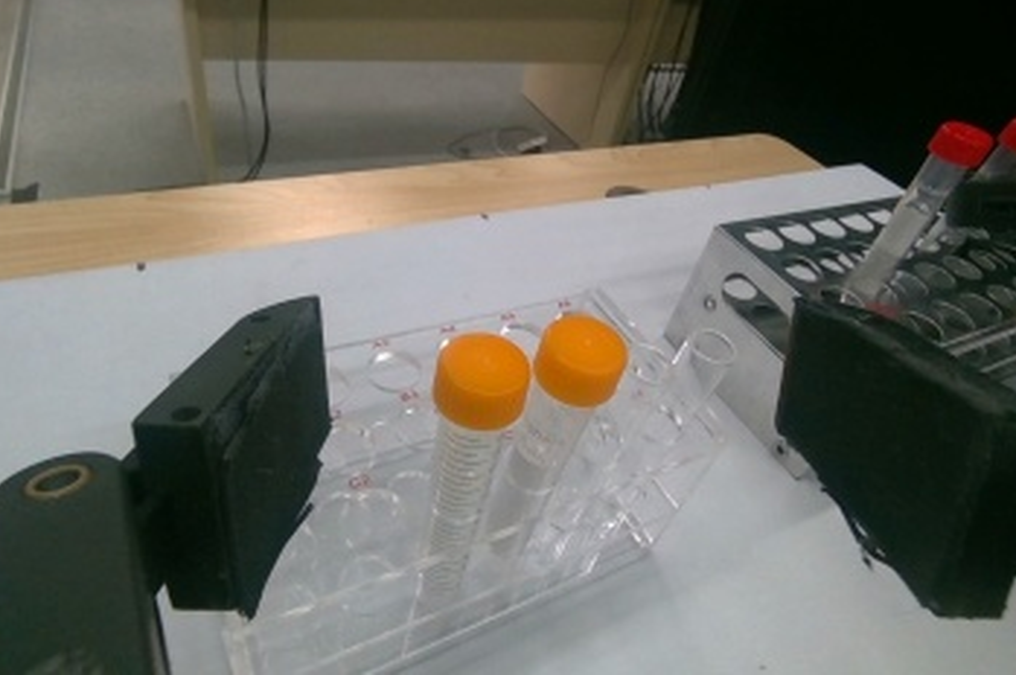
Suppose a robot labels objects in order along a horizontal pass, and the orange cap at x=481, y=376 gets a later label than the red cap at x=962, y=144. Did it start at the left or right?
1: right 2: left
1
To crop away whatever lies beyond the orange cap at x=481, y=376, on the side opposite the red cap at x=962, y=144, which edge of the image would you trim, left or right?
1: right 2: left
2
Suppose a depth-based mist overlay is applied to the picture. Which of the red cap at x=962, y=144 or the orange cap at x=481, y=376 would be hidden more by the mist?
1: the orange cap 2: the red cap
2
